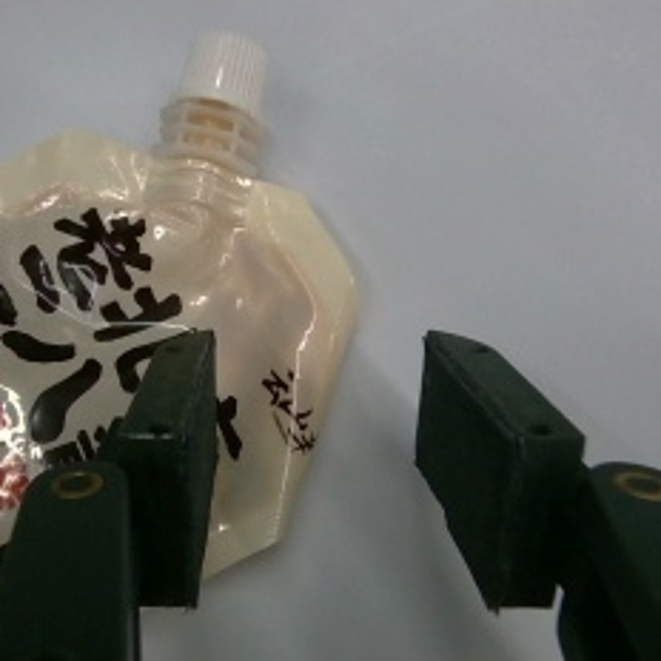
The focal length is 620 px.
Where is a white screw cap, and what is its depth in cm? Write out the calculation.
Pixel: (229, 61)
Opposite edges: (190, 61), (264, 82)
Span in the image = √((264 − 190)² + (82 − 61)²) = 77 px
Physical span ≈ 1.6 cm
Distance from the camera = focal length × physical span ÷ span in the image = 620 × 1.6 ÷ 77 = 12.9 cm
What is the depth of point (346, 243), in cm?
13.4
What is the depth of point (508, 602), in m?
0.073
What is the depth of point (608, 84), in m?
0.153
